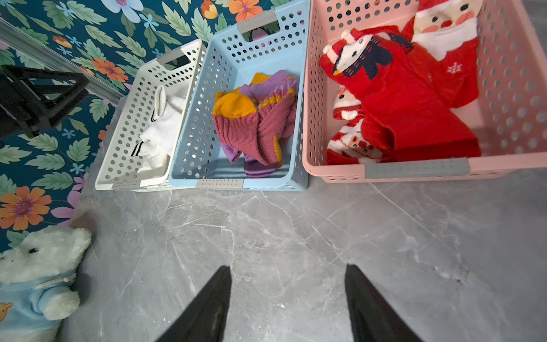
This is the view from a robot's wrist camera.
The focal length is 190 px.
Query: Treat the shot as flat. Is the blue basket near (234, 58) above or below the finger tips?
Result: Above.
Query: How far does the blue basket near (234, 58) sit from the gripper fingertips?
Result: About 43.5cm.
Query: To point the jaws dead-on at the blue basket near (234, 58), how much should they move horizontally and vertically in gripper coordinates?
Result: Left: 10.8cm, up: 9.7cm.
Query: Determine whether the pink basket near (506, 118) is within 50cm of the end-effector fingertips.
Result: Yes.
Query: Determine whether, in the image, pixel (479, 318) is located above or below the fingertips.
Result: Below.
